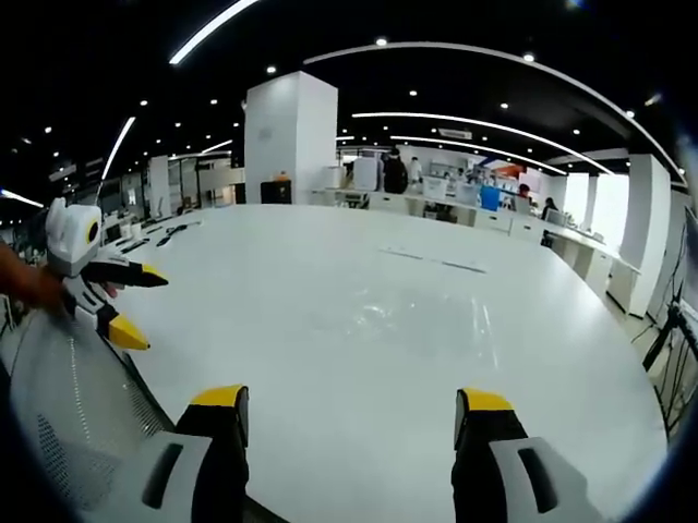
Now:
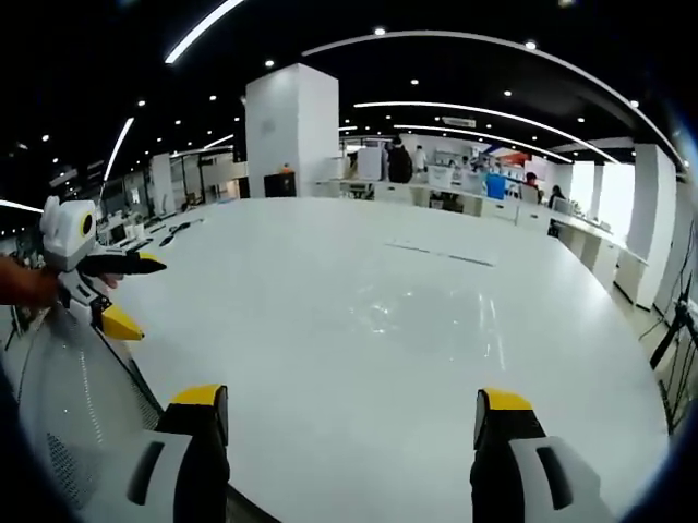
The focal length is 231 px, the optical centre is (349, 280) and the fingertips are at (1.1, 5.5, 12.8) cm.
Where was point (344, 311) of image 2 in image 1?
[339, 316]
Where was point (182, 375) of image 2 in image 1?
[183, 375]
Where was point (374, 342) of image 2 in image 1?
[370, 345]
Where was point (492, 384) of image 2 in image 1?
[474, 384]
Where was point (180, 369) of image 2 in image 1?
[180, 369]
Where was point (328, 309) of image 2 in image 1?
[325, 313]
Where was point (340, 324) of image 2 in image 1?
[337, 327]
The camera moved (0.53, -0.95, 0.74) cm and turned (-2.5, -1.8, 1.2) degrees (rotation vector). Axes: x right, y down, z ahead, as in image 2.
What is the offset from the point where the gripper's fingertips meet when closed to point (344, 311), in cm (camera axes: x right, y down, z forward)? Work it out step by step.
Match in image 1: (339, 316)
Lens distortion: small
With the camera's turn undone = (339, 316) rotated by (2.5, 1.8, -1.2) degrees = (347, 306)
Shift in y = 306 − 311 = -5 px, too small to triangulate
Estimated depth ≈ 34.2 cm
Right of the camera = (x − centre x) × depth / focal length = (344 − 349) × 34.2 / 231 = -0.7 cm
Down from the camera = (y − centre y) × depth / focal length = (311 − 280) × 34.2 / 231 = 4.6 cm
From the fingertips = (right, down, depth) − fingertips = (-0.7, 4.6, 34.2) − (1.1, 5.5, 12.8) = (-1.8, -0.9, 21.4) cm
Between the fingers? no
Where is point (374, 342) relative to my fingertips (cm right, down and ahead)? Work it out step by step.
Match in image 1: (370, 345)
Lens distortion: small
With the camera's turn undone = (370, 345) rotated by (2.5, 1.8, -1.2) degrees = (378, 334)
Shift in y = 334 − 342 = -8 px, too small to triangulate
Estimated depth ≈ 28.2 cm
Right of the camera ≈ 3.1 cm
Down from the camera ≈ 7.9 cm
From the fingertips = (right, down, depth) − fingertips = (3.1, 7.9, 28.2) − (1.1, 5.5, 12.8) = (2.0, 2.4, 15.4) cm
Between the fingers? no
